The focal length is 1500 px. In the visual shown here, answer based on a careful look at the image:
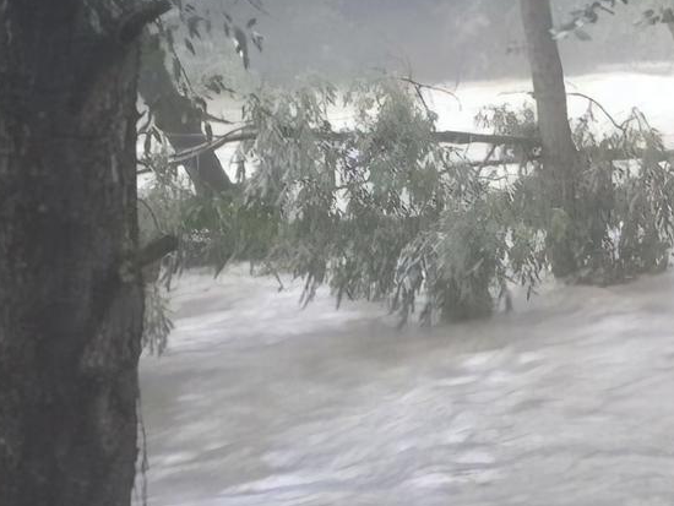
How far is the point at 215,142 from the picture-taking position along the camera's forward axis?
10538mm

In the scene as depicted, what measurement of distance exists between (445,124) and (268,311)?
14715mm

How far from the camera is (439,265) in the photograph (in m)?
10.7

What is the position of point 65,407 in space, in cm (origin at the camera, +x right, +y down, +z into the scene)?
(-69, 39, 388)

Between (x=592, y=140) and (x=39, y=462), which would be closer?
(x=39, y=462)

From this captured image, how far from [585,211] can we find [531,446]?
4.28 m

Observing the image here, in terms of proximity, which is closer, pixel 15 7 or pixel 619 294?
pixel 15 7

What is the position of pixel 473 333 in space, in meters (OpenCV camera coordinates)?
(0.99, 0.58, 10.81)

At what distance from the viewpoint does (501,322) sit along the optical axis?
36.1ft

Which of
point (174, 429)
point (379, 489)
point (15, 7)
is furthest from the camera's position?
point (174, 429)

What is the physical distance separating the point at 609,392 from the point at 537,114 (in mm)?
4215

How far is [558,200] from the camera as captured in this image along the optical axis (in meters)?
11.6

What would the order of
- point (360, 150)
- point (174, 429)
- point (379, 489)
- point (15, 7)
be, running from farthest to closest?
point (360, 150) > point (174, 429) > point (379, 489) > point (15, 7)

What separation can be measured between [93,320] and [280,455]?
455cm

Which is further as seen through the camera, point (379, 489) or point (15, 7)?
point (379, 489)

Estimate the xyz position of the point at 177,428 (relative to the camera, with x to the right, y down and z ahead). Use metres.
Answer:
(-0.95, 1.04, 9.06)

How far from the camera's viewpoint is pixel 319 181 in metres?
10.5

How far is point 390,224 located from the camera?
1089cm

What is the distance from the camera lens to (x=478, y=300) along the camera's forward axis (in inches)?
434

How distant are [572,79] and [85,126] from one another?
25531 millimetres

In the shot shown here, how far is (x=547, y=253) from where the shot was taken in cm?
1162

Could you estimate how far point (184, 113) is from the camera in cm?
662

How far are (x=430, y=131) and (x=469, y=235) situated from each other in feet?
2.84
